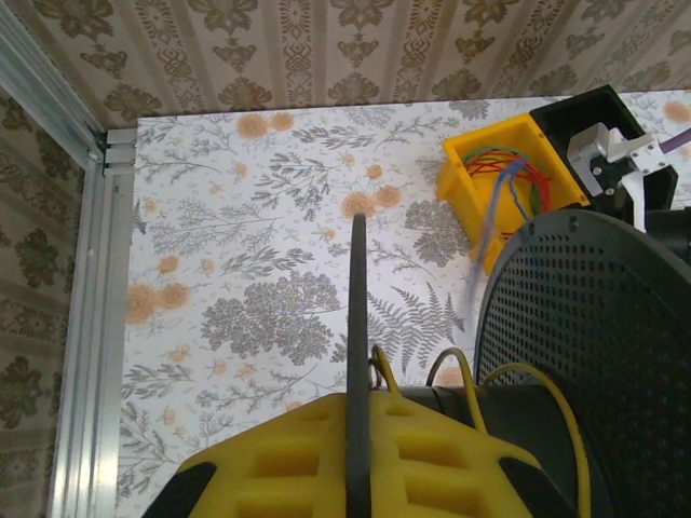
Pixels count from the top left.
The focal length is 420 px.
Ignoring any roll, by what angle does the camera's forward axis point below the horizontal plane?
~70 deg
